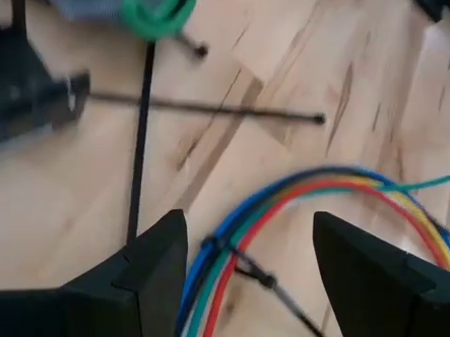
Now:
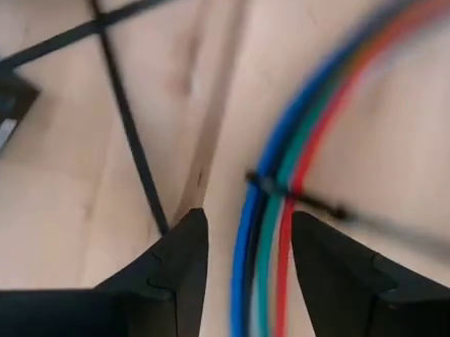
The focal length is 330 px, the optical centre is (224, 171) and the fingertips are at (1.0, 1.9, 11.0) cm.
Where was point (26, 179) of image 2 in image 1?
[30, 177]
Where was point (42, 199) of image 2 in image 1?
[34, 198]
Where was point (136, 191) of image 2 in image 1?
[118, 222]
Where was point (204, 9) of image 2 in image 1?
[206, 127]
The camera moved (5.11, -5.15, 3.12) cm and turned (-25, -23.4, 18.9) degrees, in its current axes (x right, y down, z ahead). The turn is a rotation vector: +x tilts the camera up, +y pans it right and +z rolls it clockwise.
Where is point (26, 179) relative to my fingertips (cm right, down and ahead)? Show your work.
Match in image 1: (30, 177)
Lens distortion: small
With the camera's turn undone = (30, 177) rotated by (25, 23.4, -18.9) degrees = (165, 74)
Shift in x = 165 - 26 = 139 px
Pixels from centre = 165 - 224 = -59 px
Depth = (focal length × move right - pixels from centre × move ahead) / shift = (330 × 5.11 - (-59) × 3.12) / 139 = (1686.3 - (-184.08)) / 139 = 1870.38 / 139 = 13.5 cm
Right of the camera = (x - centre x) × depth / focal length = (26 - 224) × 13.5 / 330 = -8.1 cm
Down from the camera = (y - centre y) × depth / focal length = (179 - 171) × 13.5 / 330 = 0.3 cm
From the fingertips = (right, down, depth) - fingertips = (-8.1, 0.3, 13.5) - (1.0, 1.9, 11.0) = (-9.1, -1.6, 2.5) cm
Would the fingertips close on that exact spot? no
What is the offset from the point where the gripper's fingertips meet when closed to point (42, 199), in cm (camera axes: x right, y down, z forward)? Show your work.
Match in image 1: (34, 198)
Lens distortion: small
With the camera's turn undone = (34, 198) rotated by (25, 23.4, -18.9) degrees = (177, 90)
Shift in x = 177 - 42 = 135 px
Pixels from centre = 177 - 224 = -47 px
Depth = (focal length × move right - pixels from centre × move ahead) / shift = (330 × 5.11 - (-47) × 3.12) / 135 = (1686.3 - (-146.64)) / 135 = 1832.94 / 135 = 13.6 cm
Right of the camera = (x - centre x) × depth / focal length = (42 - 224) × 13.6 / 330 = -7.5 cm
Down from the camera = (y - centre y) × depth / focal length = (199 - 171) × 13.6 / 330 = 1.2 cm
From the fingertips = (right, down, depth) - fingertips = (-7.5, 1.2, 13.6) - (1.0, 1.9, 11.0) = (-8.5, -0.7, 2.6) cm
Would the fingertips close on that exact spot? no
